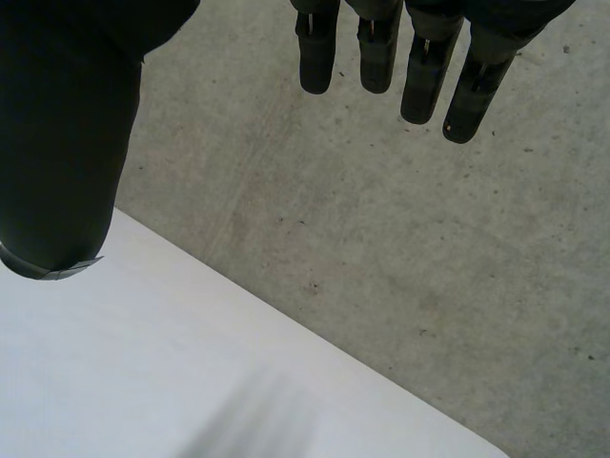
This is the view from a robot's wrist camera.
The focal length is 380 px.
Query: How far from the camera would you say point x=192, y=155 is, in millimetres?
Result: Looks like 724 mm.
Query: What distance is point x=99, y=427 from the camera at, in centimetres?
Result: I'd say 31.5 cm.
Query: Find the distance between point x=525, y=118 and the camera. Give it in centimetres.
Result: Looks like 57.5 cm.
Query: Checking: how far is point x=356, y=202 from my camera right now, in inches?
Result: It's about 25.7 in away.
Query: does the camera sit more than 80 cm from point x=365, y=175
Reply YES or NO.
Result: NO.
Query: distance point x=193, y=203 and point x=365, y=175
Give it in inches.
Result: They're about 13.2 in apart.
